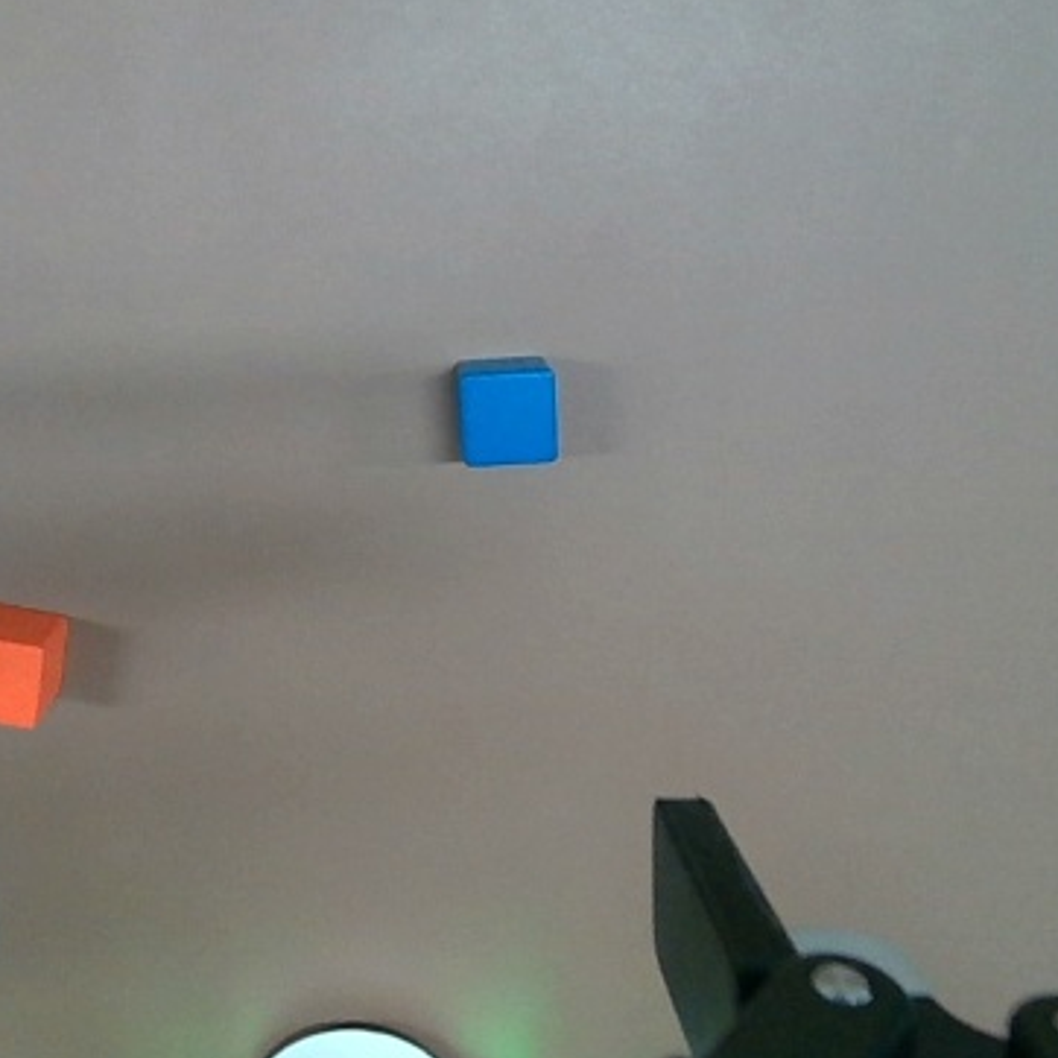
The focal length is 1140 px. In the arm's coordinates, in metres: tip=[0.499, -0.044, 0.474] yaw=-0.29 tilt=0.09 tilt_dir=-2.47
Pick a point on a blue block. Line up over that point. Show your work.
Blue block: pixel (510, 396)
Where the gripper would land: (409, 356)
Offset right in the image ≈ 0.053 m
Offset up in the image ≈ -0.016 m
Image right, in the arm's axes = (cos(yaw), sin(yaw)) = (cos(-0.29), sin(-0.29)) = (0.958, -0.286)
Image up, in the arm's axes = (-sin(yaw), cos(yaw)) = (0.286, 0.958)
Move = offset right × image right + offset up × image up = 0.053 × (0.958, -0.286) + (-0.016) × (0.286, 0.958) = (0.046, -0.030) m
New position = tip + move = (0.499, -0.044) + (0.046, -0.030) = (0.545, -0.074) m
Length of the move = √(0.046² + (-0.030)²) = 0.055 m
Lined up to begin with (within 0.02 m)? 0.055 ≥ 0.02, so no
